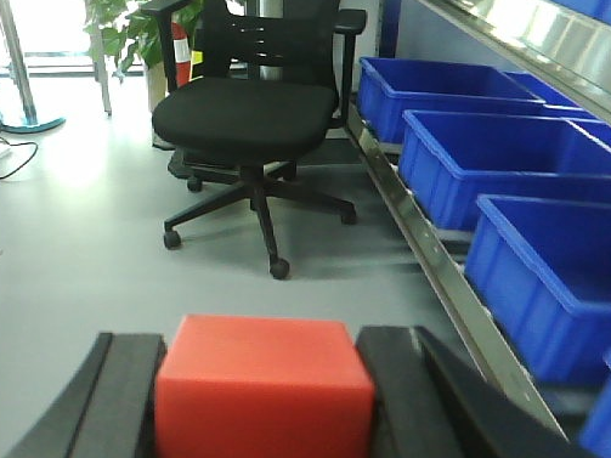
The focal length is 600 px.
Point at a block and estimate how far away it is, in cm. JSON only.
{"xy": [262, 405], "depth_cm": 8.8}
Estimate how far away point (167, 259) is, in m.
1.843
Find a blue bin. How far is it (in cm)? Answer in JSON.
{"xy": [525, 271], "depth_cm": 101.4}
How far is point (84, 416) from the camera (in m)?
0.085
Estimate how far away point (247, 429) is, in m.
0.089
